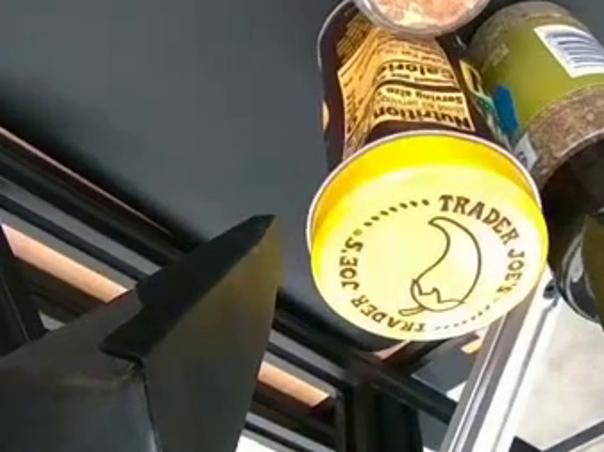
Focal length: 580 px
Which side of the fingers is the dark olive jar seen at (601, 127) on, and how far over? Right by 0.043 meters.
How far is it, along the gripper's heading, from the fingertips to the dark olive jar seen at (601, 127)? 0.030 meters.
The distance from the gripper fingertips to the yellow-lidded spice jar seen at (431, 252) is what? 0.004 meters.
